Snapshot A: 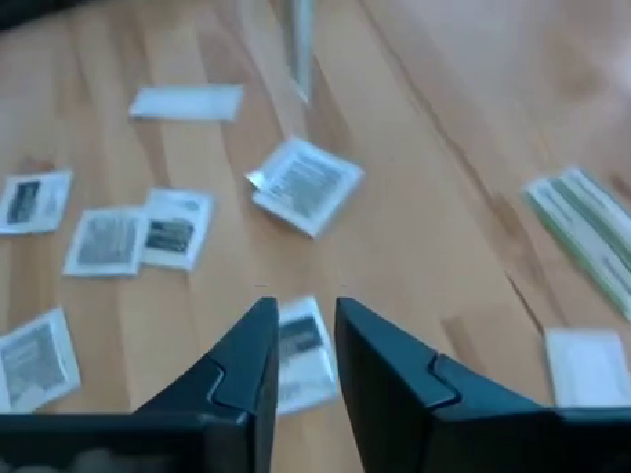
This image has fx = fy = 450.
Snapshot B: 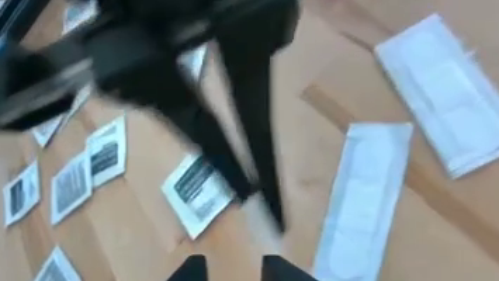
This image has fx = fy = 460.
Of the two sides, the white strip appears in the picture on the right.
